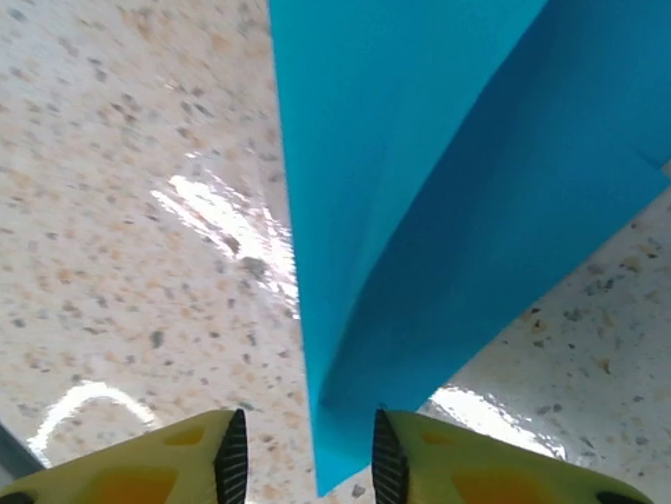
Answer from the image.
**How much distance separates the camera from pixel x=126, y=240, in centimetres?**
approximately 13 cm

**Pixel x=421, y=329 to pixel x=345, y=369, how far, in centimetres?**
approximately 2 cm

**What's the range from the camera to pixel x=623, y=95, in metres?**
approximately 0.10 m

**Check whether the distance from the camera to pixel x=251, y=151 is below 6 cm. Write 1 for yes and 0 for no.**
0

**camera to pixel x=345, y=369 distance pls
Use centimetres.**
approximately 12 cm

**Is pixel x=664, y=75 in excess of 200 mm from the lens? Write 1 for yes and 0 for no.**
0

